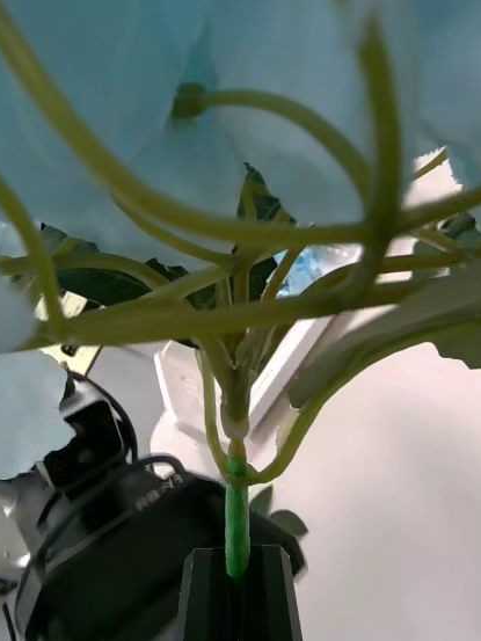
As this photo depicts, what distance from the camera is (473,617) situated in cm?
31.6

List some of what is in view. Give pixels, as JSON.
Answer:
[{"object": "pinched stem", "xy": [237, 530]}]

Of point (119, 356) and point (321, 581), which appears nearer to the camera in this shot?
point (321, 581)

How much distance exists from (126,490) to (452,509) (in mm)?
274

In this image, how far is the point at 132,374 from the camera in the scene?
2.333 meters

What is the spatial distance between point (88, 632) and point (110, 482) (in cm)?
7.9

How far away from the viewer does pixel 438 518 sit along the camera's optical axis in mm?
374

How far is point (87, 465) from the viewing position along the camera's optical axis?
0.248m

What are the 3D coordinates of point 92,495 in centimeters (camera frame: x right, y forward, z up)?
(-8.1, 24.3, -9.6)

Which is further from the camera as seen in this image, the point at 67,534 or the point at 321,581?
the point at 321,581

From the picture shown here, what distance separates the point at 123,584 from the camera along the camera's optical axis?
196 millimetres

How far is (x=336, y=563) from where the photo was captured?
0.433m

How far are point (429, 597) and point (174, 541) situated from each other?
0.812 ft

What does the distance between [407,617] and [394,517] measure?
0.079m

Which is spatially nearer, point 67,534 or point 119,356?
point 67,534

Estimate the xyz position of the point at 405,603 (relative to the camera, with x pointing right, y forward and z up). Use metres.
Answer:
(0.133, 0.361, -0.228)

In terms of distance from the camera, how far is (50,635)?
0.180 metres

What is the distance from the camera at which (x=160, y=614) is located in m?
0.193
